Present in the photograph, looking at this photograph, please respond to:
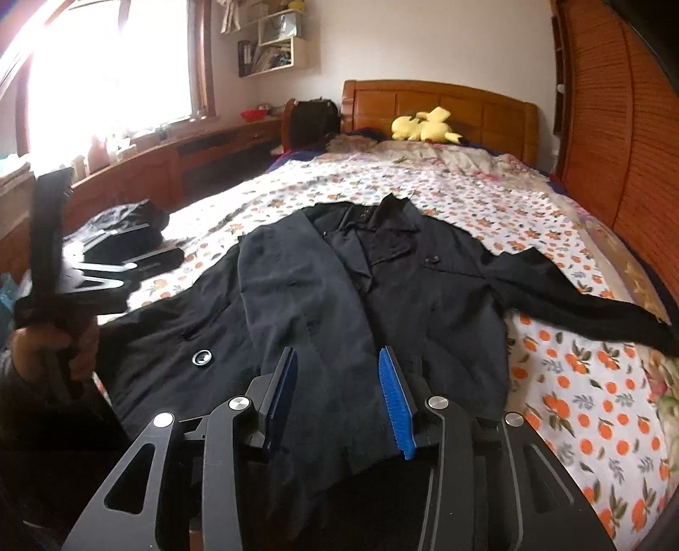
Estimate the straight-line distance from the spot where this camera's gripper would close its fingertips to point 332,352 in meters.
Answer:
0.131

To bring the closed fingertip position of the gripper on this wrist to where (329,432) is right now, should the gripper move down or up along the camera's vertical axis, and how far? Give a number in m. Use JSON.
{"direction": "down", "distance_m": 0.079}

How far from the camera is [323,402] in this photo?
209 mm

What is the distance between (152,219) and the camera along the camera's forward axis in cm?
50.8

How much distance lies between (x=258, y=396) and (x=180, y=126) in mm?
2031

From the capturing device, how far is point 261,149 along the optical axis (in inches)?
64.92

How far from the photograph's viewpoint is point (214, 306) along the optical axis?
0.345 m

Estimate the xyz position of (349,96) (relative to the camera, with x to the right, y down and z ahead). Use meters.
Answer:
(0.076, -1.499, 1.633)

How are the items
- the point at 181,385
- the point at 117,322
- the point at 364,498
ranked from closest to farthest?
1. the point at 364,498
2. the point at 181,385
3. the point at 117,322

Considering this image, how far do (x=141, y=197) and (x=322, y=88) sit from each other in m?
1.669

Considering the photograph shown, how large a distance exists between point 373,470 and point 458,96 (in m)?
2.074

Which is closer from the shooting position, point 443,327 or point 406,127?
point 443,327

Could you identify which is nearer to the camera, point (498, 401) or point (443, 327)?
point (498, 401)

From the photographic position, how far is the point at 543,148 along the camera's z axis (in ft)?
4.215

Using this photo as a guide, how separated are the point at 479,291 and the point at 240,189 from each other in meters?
0.868

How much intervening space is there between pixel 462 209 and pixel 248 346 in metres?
0.649

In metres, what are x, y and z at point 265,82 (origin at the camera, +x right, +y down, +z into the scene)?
(-0.703, -1.930, 1.795)

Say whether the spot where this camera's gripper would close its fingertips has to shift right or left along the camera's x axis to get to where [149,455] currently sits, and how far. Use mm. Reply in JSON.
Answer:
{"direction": "left", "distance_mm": 56}

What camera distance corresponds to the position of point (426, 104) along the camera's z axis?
145.4 cm

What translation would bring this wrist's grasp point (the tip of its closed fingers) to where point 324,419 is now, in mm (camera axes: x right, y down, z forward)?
(-14, 72, 66)

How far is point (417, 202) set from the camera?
2.264 ft

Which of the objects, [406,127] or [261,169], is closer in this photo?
[406,127]

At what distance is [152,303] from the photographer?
31.6cm

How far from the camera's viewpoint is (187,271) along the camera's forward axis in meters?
0.445

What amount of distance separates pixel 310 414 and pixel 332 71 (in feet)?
7.692

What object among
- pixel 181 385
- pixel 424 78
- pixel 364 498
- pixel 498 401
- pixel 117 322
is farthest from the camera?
pixel 424 78

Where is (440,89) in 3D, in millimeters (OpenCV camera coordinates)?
(723, -1429, 1365)
